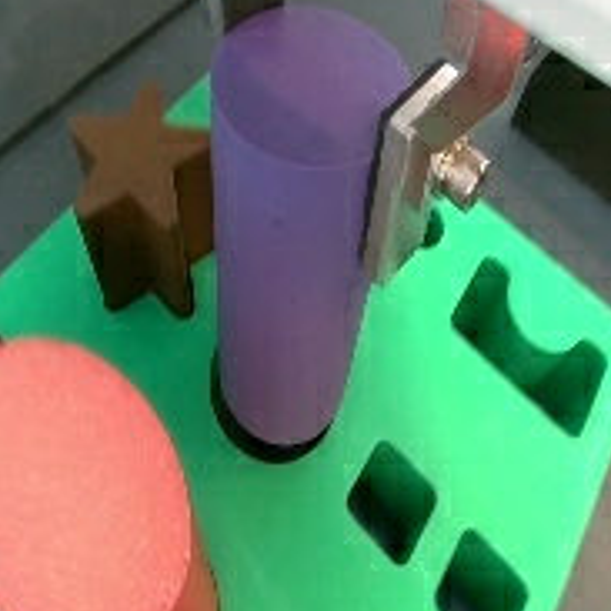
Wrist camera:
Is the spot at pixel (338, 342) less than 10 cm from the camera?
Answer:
No
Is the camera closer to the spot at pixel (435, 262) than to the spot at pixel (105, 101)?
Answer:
Yes
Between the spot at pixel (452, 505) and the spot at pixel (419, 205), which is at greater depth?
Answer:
The spot at pixel (452, 505)
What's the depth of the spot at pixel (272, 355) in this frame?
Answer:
Approximately 15.9 cm
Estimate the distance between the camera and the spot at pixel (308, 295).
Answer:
Approximately 14.3 cm
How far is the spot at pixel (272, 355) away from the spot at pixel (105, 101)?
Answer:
Approximately 22.9 cm
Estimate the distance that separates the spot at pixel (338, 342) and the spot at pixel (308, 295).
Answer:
Approximately 2.3 cm
